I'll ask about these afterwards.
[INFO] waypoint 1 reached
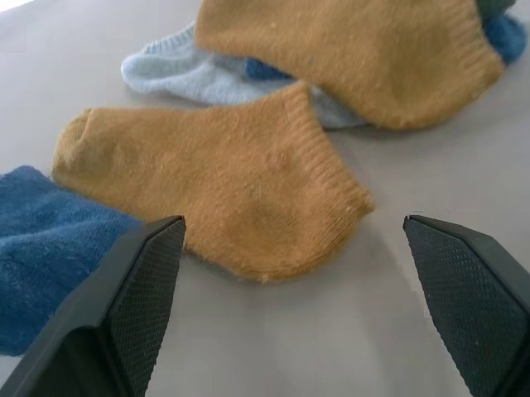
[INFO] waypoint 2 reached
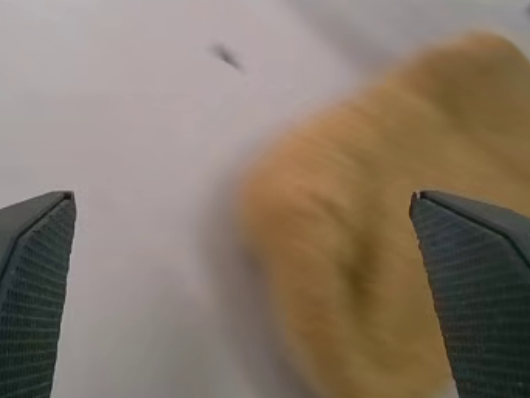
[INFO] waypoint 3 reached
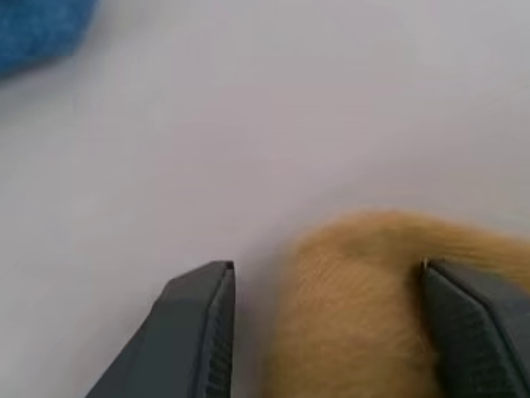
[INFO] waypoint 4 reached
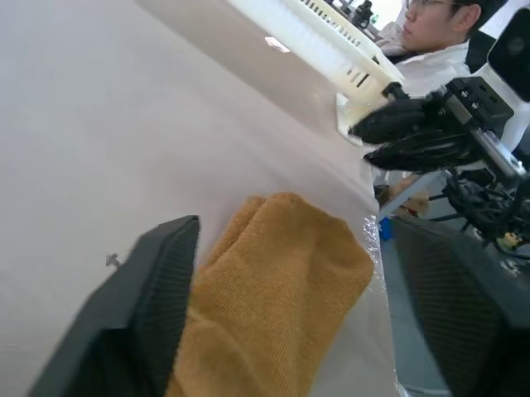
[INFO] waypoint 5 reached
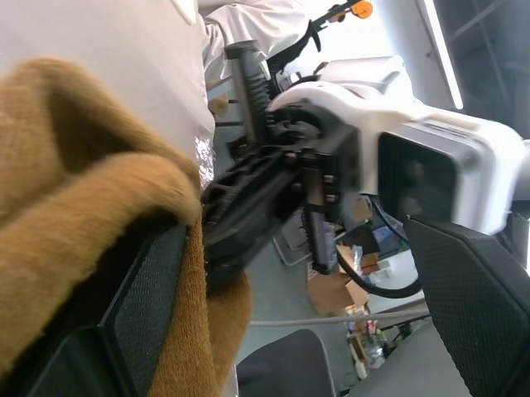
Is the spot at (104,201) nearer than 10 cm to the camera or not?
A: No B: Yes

B

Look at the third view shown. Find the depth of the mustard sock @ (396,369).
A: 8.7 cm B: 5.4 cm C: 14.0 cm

A

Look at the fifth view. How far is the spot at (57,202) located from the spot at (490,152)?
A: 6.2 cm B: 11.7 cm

B

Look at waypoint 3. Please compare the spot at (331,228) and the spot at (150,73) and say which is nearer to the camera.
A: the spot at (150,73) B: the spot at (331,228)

B

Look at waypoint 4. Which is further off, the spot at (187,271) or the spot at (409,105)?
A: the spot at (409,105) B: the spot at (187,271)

A

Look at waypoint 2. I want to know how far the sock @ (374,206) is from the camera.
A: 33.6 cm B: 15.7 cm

B

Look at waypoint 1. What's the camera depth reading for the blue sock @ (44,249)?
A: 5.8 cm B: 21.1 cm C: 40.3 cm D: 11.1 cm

D

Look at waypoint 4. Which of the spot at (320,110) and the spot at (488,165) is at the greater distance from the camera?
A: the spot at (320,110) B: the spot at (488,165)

A

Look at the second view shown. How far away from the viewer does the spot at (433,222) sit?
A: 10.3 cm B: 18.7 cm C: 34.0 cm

A

